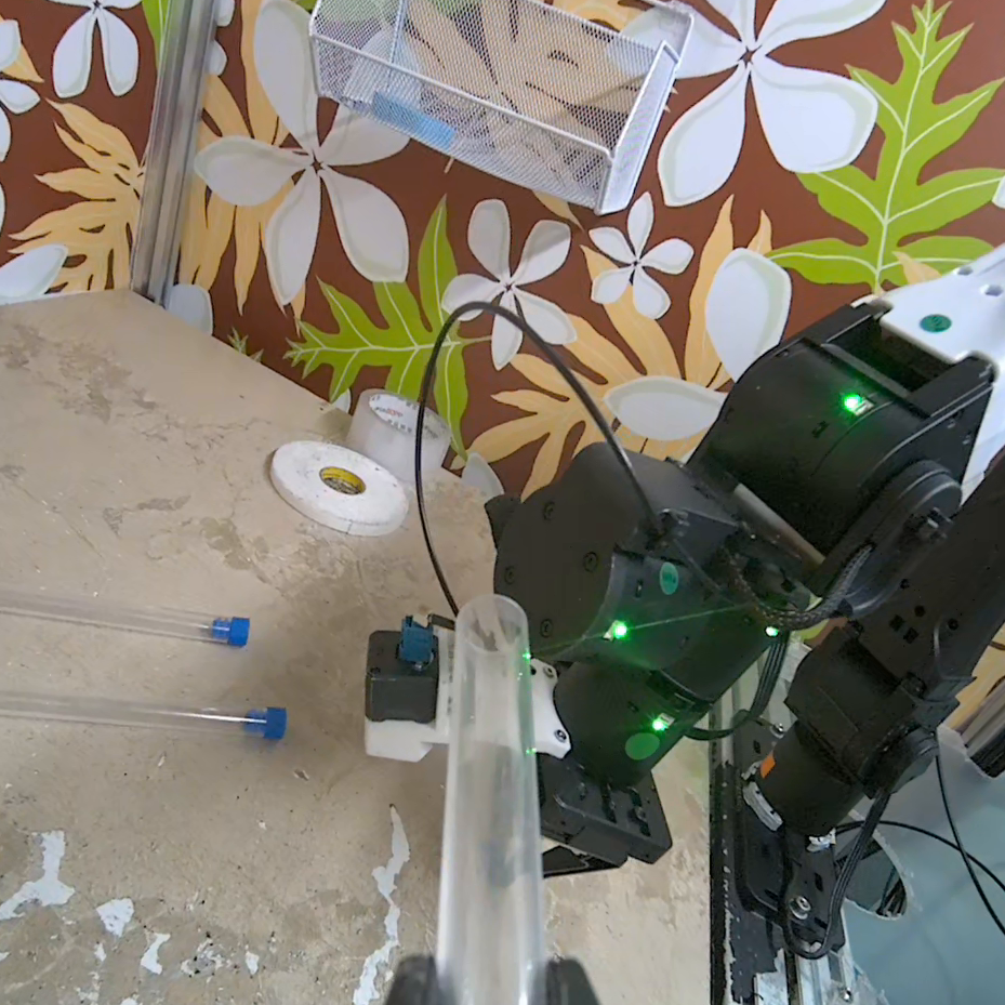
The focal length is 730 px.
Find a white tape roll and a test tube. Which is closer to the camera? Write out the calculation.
White tape roll: pixel (330, 480), depth ~ 64.2 cm
Test tube: pixel (193, 624), depth ~ 43.7 cm
Depths: 43.7 < 64.2
Closer to the camera: test tube
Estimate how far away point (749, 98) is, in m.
0.617
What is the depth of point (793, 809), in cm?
51.0
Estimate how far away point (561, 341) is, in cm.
74.5
